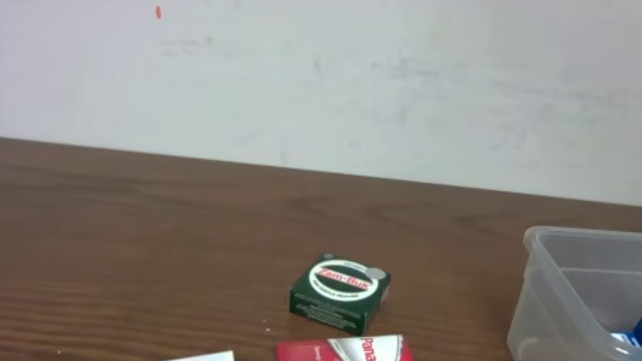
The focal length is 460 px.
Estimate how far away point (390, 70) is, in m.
0.55
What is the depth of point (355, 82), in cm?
55.4
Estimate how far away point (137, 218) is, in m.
0.45
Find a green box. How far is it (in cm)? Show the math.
Position in the image: (337, 293)
Endpoints: (298, 277), (380, 306)
Size in the image = sqrt((380 - 298)^2 + (306 - 277)^2) = 87 px
Real size: about 6.9 cm
Distance from the camera = focal length * real size / size in the image = 460 * 6.9 / 87 = 36.5 cm
